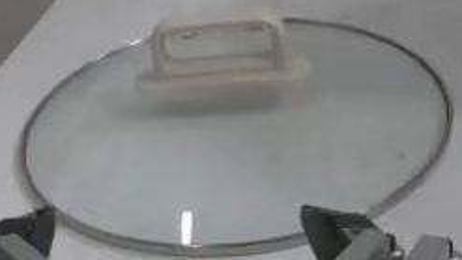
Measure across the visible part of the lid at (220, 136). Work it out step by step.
Actual span ≈ 27.2 cm
Opposite edges: (20, 157), (450, 114)
Apparent span = √((450 − 20)² + (157 − 114)²) = 432 px
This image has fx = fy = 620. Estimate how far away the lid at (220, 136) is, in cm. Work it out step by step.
Distance = focal length × actual span / apparent span = 620 × 27.2 / 432 = 39.0 cm
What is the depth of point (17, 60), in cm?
56.7
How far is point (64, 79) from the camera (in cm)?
51.5
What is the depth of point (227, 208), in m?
0.328
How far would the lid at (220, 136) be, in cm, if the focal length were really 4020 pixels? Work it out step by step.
Distance = focal length × actual span / apparent span = 4020 × 27.2 / 432 = 253.1 cm
